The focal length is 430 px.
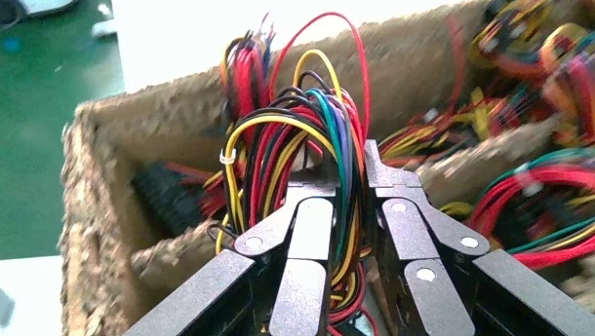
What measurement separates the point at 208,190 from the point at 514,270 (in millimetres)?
199

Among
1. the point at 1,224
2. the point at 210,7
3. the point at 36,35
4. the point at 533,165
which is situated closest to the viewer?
the point at 533,165

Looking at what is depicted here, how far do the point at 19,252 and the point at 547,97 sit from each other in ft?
4.225

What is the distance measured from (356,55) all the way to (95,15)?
1.700m

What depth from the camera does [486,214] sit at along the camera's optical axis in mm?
246

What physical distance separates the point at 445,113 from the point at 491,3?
0.079m

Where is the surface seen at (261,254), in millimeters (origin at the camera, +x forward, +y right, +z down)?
(100, -8, 20)

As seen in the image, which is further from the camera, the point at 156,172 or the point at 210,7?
the point at 210,7

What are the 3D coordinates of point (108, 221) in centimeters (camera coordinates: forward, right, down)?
(21.3, -9.1, 2.6)

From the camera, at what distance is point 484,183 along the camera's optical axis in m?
0.248

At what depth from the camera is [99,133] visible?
240mm

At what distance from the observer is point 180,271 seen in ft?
0.739

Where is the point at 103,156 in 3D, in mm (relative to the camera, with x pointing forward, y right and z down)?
(237, -105, -7)

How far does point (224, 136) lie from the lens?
0.867ft

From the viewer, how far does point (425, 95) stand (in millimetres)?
305

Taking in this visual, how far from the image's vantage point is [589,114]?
0.217m

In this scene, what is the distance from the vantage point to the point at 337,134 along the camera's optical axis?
13.7 cm

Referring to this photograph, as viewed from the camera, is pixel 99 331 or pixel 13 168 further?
pixel 13 168

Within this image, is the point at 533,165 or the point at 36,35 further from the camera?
the point at 36,35

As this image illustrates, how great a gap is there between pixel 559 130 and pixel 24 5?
1.875 m

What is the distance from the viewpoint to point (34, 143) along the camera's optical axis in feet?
4.410

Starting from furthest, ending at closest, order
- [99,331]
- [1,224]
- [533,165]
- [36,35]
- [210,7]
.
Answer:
[36,35], [1,224], [210,7], [533,165], [99,331]

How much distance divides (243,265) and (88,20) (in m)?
1.831
